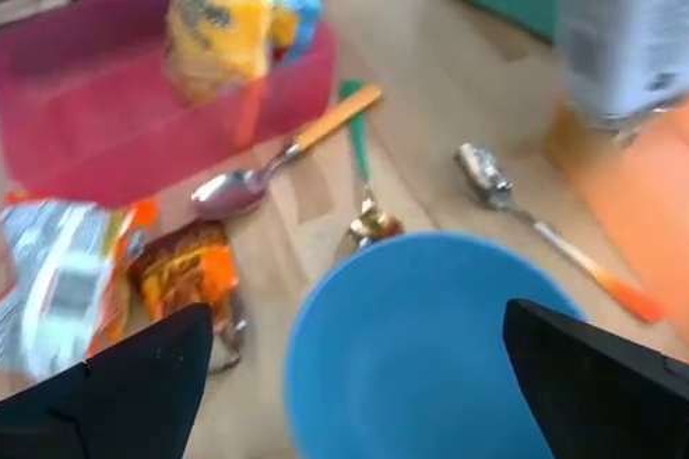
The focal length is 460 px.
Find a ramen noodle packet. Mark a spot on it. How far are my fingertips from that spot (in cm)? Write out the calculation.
Where the fingertips would meet: pixel (370, 326), depth ≈ 10.9 cm
Ramen noodle packet: pixel (53, 321), depth ≈ 26.4 cm
Forward = object depth - fingertip depth = 26.4 - 10.9 = 15.5 cm
Right of the fingertips ≈ -16.9 cm
Down from the fingertips ≈ 2.4 cm
Distance = √(forward² + right² + down²) = √(15.5² + (-16.9)² + 2.4²) = 23.1 cm
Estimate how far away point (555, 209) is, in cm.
33.0
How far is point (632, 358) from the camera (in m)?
0.08
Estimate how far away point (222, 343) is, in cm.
27.2
